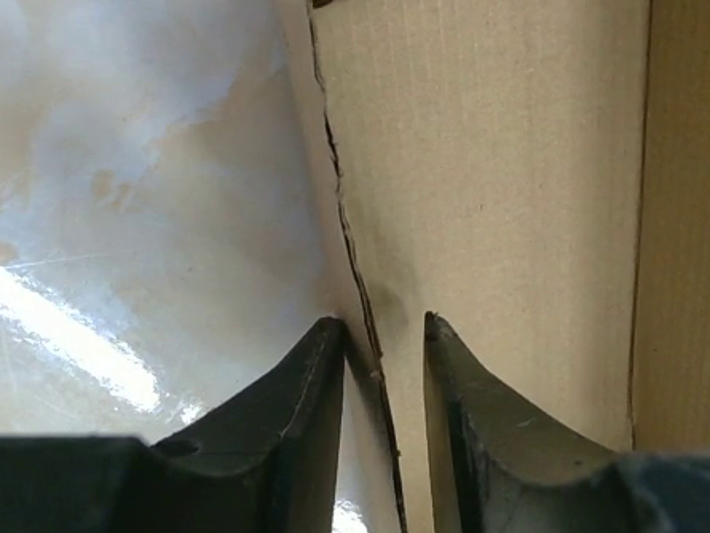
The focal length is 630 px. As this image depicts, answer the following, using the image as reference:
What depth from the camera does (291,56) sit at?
0.13 m

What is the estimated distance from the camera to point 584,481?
4.1cm

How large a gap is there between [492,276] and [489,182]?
0.084 ft

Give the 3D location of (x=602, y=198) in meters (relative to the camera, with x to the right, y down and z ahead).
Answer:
(0.064, -0.018, 0.160)

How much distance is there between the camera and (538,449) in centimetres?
7.2

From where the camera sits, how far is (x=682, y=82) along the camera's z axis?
0.14 metres

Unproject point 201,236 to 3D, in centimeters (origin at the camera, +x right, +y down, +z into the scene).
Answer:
(-3.6, -0.7, 14.7)

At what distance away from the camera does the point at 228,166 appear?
0.468 feet

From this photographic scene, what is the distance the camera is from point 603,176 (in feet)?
0.52

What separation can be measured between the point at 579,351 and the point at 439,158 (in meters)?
0.07

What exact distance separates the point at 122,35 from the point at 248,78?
0.087 feet

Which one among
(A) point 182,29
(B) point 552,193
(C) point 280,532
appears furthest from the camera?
(B) point 552,193

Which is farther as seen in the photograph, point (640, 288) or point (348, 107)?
point (640, 288)

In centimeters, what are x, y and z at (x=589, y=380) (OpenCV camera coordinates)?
(6.9, 3.4, 18.2)

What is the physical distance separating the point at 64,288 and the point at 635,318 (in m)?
0.15

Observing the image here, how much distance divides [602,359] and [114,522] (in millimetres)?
167

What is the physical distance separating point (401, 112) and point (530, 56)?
33mm

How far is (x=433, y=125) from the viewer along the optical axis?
143mm

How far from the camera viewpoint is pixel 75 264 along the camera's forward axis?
143 millimetres

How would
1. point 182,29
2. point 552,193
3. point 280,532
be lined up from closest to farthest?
point 280,532
point 182,29
point 552,193

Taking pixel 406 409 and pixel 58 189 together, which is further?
pixel 406 409

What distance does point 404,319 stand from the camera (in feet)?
0.53

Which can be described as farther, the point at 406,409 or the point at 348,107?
the point at 406,409
